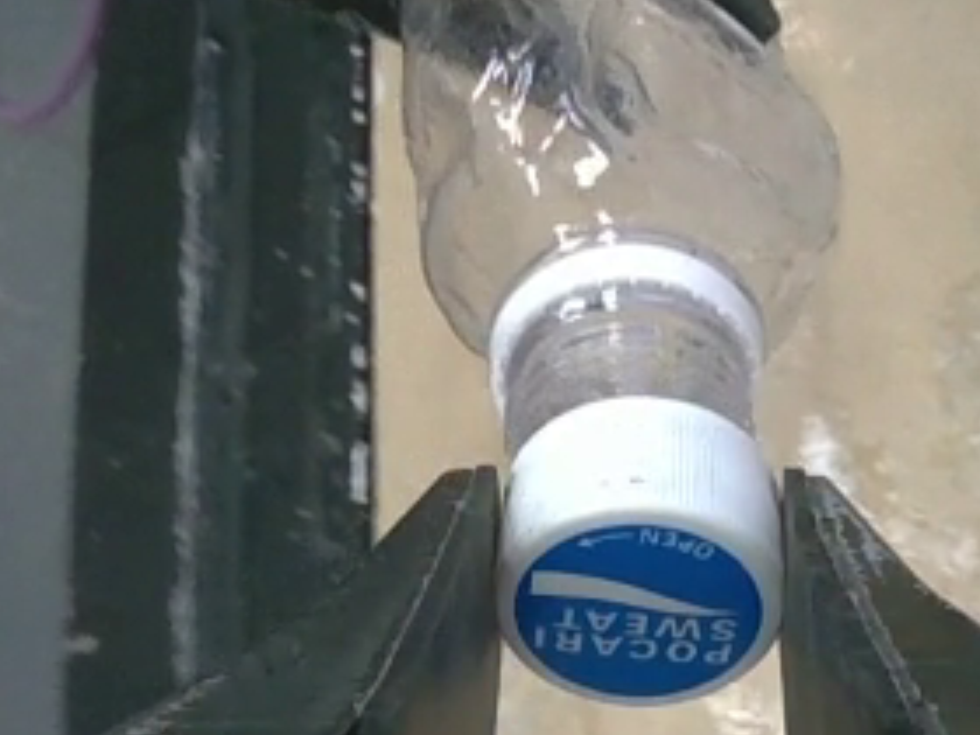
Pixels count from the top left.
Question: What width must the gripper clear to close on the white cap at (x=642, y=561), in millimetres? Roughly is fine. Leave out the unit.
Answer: 25

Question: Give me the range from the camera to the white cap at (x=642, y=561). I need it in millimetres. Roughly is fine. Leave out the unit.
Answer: 122

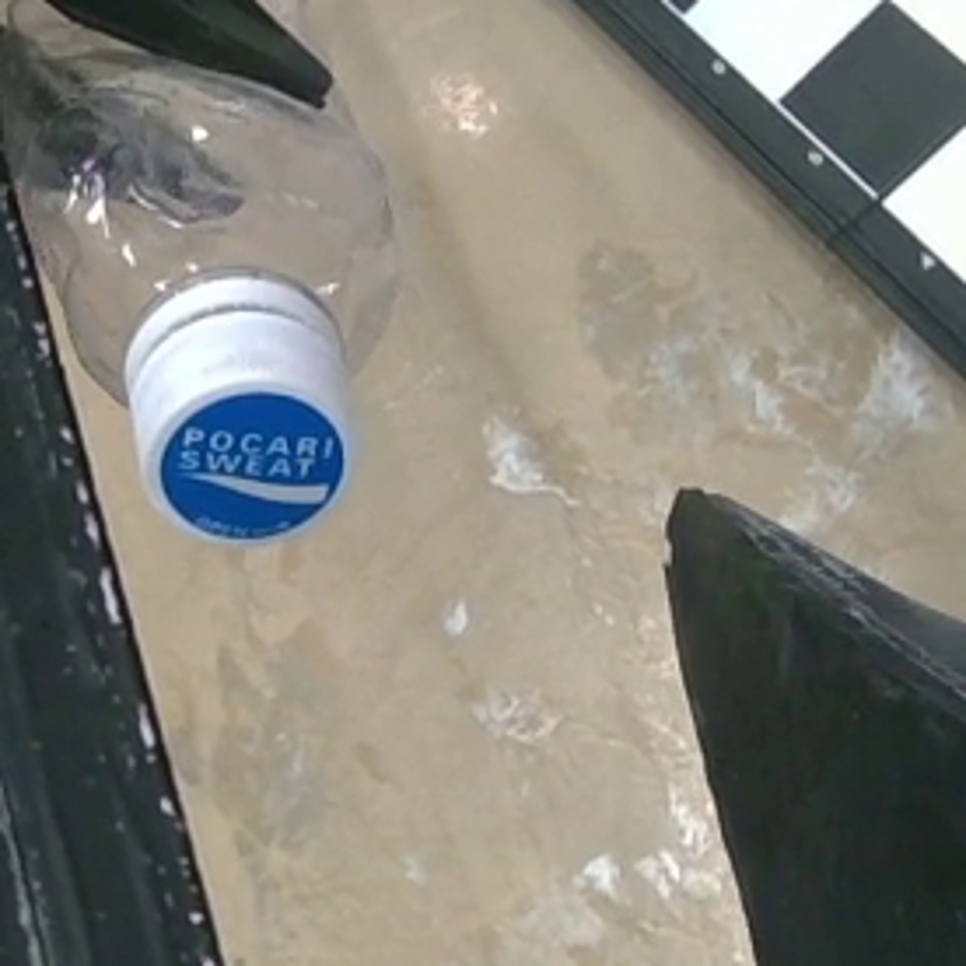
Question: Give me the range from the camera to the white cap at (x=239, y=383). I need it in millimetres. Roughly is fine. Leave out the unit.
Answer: 174

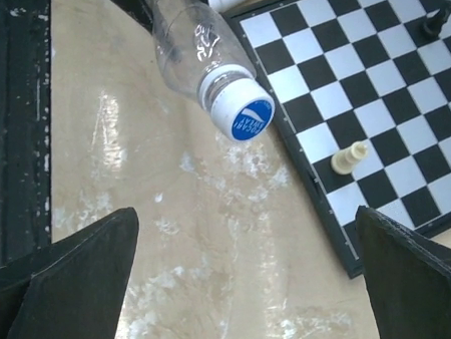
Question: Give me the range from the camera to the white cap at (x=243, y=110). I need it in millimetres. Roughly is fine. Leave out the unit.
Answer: 186

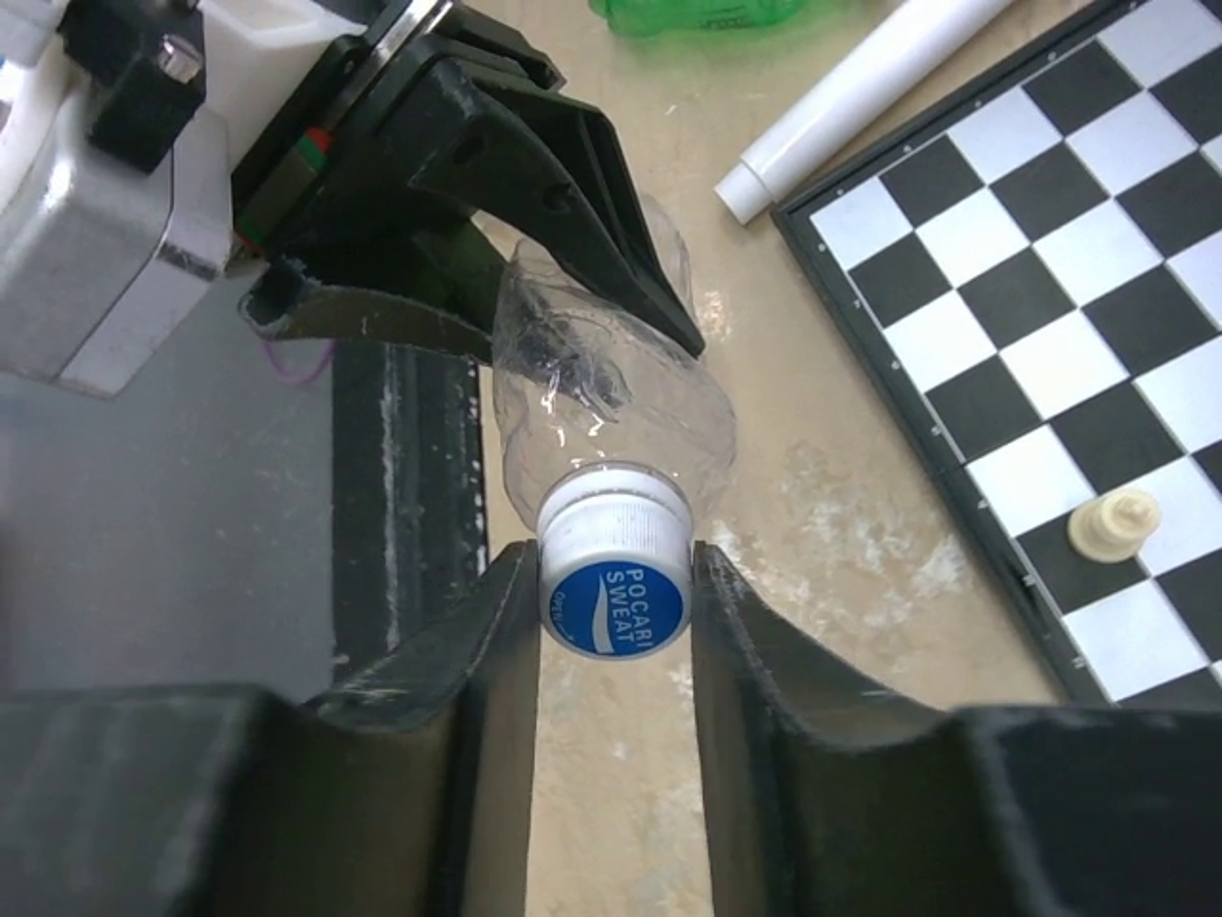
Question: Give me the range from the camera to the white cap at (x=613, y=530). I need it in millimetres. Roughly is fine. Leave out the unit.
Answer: 135

